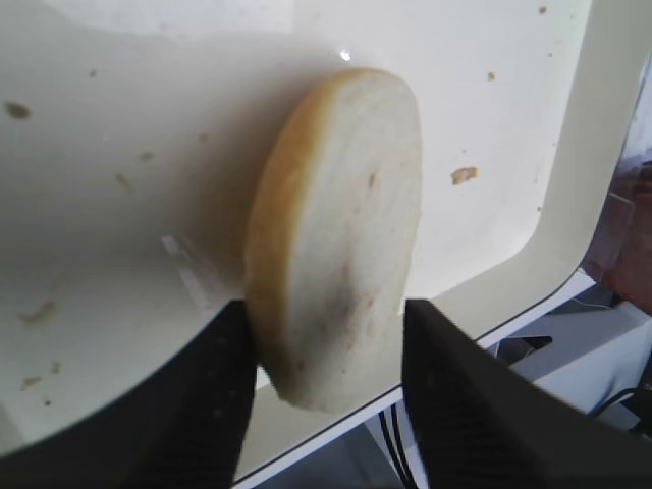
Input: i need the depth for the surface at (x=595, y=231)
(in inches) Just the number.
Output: 9.5
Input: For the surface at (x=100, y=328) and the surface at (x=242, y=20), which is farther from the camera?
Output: surface at (x=100, y=328)
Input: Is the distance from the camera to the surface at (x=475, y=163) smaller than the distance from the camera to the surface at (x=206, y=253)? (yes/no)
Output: No
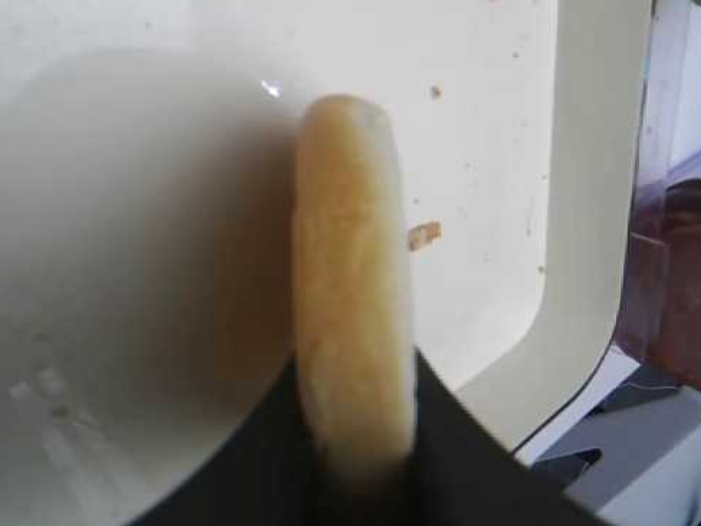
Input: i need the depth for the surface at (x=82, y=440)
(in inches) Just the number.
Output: 5.6
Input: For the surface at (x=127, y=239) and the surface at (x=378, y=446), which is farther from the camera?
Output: surface at (x=127, y=239)
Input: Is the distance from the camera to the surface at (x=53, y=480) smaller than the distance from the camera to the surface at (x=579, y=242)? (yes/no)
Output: Yes
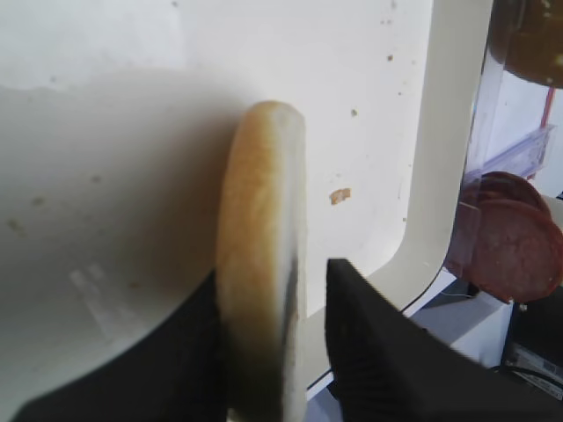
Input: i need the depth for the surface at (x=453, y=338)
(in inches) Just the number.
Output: 15.7
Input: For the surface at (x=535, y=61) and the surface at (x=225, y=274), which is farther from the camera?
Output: surface at (x=535, y=61)
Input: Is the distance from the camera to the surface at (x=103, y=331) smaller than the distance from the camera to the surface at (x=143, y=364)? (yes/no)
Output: No
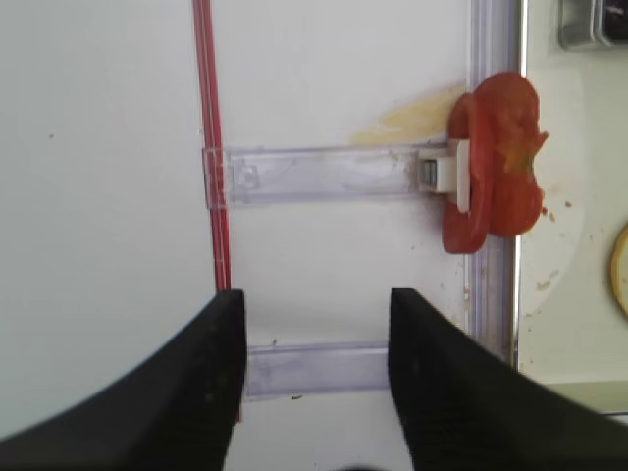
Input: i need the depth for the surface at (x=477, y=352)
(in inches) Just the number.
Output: 3.4
